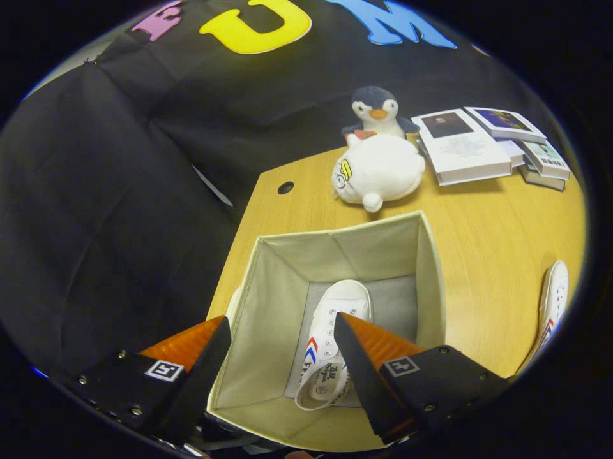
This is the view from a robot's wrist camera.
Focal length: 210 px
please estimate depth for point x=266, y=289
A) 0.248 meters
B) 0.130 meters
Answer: A) 0.248 meters
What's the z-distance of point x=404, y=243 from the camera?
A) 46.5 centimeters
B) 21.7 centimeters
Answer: B) 21.7 centimeters
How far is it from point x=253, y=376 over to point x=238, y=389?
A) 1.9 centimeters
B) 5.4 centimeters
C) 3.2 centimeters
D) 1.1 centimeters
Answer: C) 3.2 centimeters
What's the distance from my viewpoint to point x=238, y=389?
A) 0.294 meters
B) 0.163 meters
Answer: B) 0.163 meters
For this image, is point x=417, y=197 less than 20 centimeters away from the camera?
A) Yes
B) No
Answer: B) No
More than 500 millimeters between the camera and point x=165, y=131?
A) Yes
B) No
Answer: A) Yes
